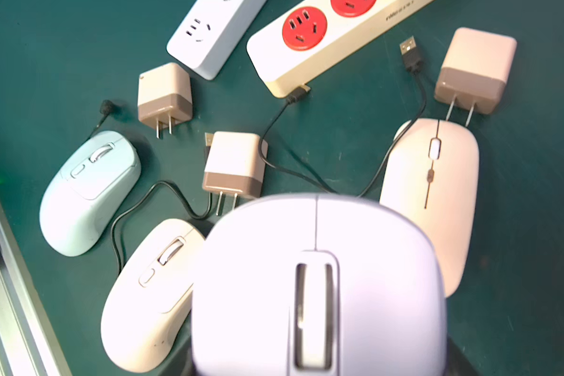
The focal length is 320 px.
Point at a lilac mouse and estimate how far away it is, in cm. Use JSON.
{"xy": [317, 310], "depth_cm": 6.7}
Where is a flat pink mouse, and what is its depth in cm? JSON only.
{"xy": [440, 186], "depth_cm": 20.3}
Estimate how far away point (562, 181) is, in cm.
20.8
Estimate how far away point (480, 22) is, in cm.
24.9
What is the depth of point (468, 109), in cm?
23.0
